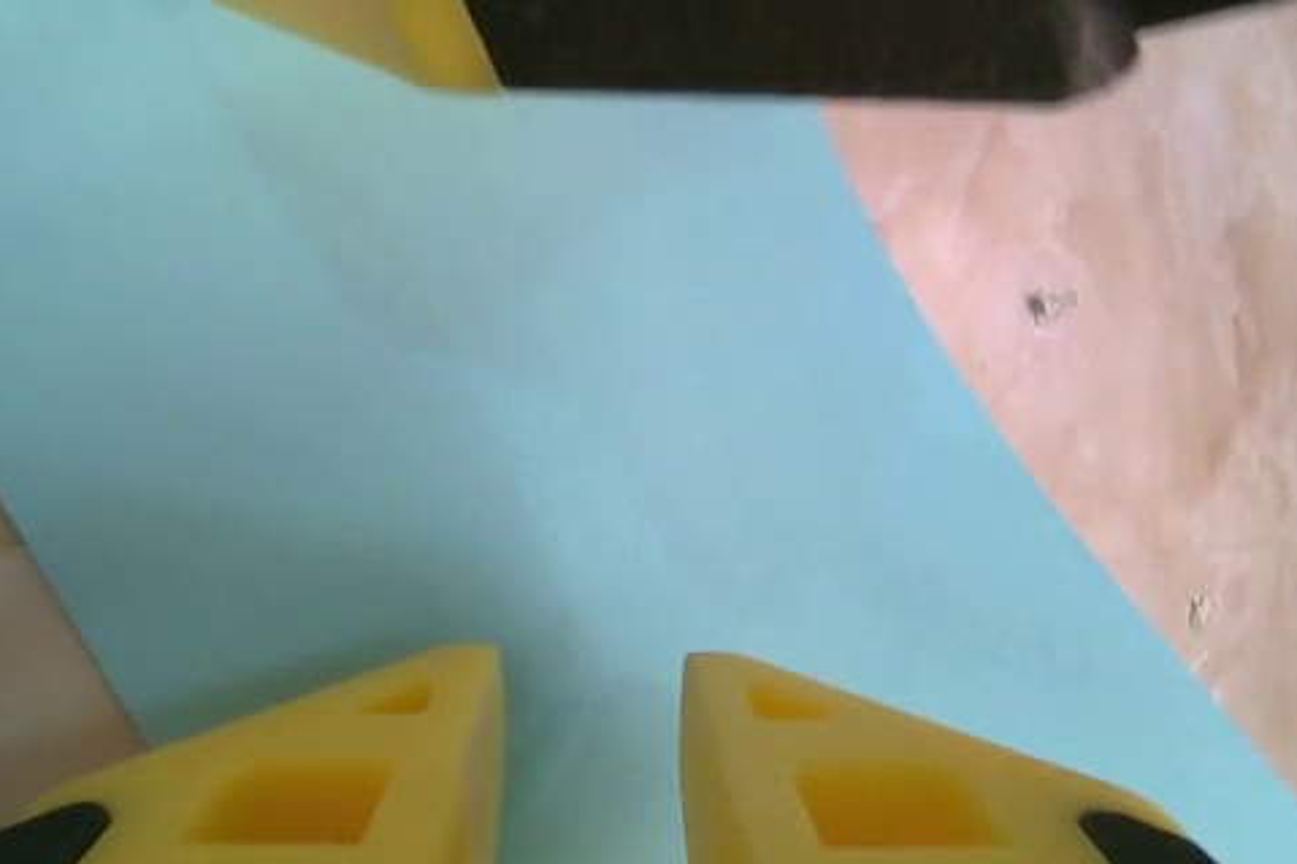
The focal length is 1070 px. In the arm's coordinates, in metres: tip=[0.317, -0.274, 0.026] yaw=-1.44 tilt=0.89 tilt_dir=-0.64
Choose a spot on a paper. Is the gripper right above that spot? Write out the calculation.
Paper: pixel (551, 388)
Where the gripper would land: (517, 682)
Gap right in the image ≈ 0.004 m
Gap up in the image ≈ 0.028 m
Image right, in the arm's axes = (cos(yaw), sin(yaw)) = (cos(-1.44), sin(-1.44)) = (0.130, -0.991)
Image up, in the arm's axes = (-sin(yaw), cos(yaw)) = (0.991, 0.130)
Move = gap right × image right + gap up × image up = 0.004 × (0.130, -0.991) + 0.028 × (0.991, 0.130) = (0.028, 0.000) m
Target = tip + move = (0.317, -0.274) + (0.028, 0.000) = (0.345, -0.274) m
Distance to move = √(0.028² + 0.000²) = 0.028 m
Lined up (within 0.02 m)? 0.028 ≥ 0.02, so no
